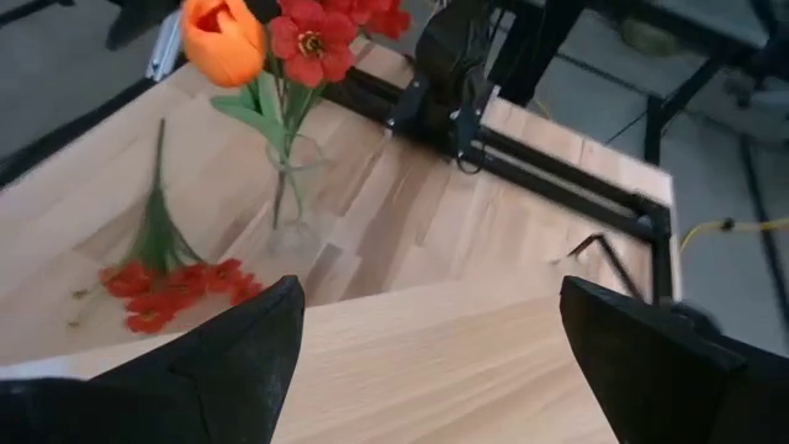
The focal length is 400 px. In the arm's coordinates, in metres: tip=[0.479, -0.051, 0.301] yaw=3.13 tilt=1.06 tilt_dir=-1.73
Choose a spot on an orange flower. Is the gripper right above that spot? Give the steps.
Orange flower: at (223, 30)
Going straight down, the gripper lands at: (353, 421)
Offset right in the picture ≈ -0.086 m
Offset up in the picture ≈ 0.110 m
Picture right, in the arm's axes = (cos(yaw), sin(yaw)) = (cos(3.13), sin(3.13)) = (-1.000, 0.012)
Picture up, in the arm's axes = (-sin(yaw), cos(yaw)) = (-0.012, -1.000)
Move = offset right * picture right + offset up * picture up = -0.086 * (-1.000, 0.012) + 0.110 * (-0.012, -1.000) = (0.085, -0.111) m
New position = tip + move = (0.479, -0.051) + (0.085, -0.111) = (0.564, -0.162) m
Length of the move = sqrt(0.085^2 + (-0.111)^2) = 0.140 m
Lined up (within 0.02 m)? 0.140 >= 0.02, so no
